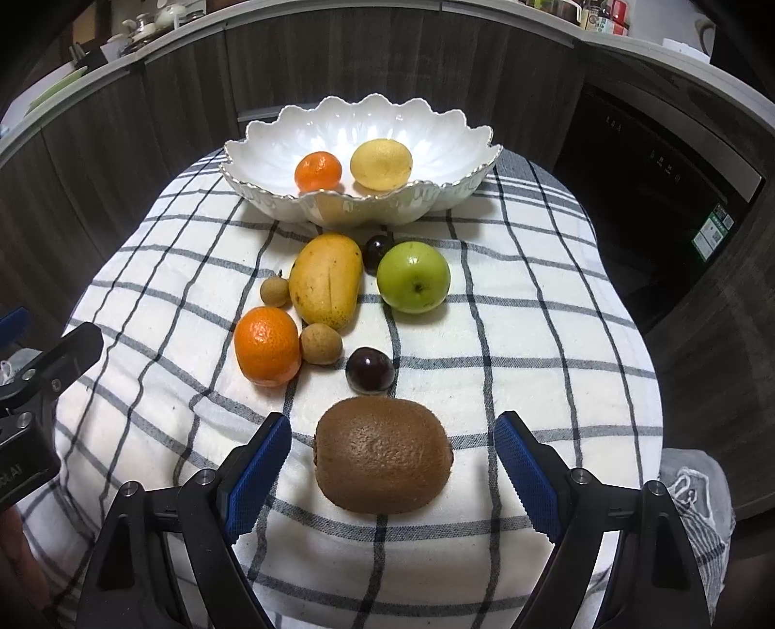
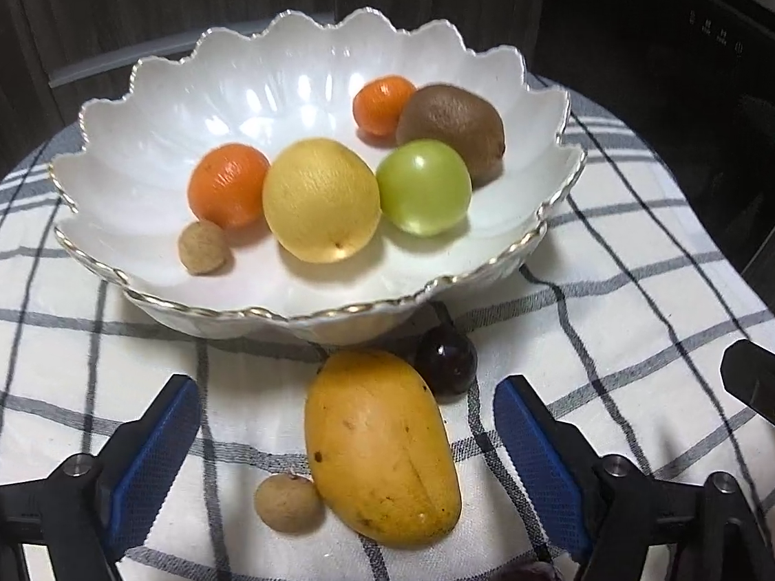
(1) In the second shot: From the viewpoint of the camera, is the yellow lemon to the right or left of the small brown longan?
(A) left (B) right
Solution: B
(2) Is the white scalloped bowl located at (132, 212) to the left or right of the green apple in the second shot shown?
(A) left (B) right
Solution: A
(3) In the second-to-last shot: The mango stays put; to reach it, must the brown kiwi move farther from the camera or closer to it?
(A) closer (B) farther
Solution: B
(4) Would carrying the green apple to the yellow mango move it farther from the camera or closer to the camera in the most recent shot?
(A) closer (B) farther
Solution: A
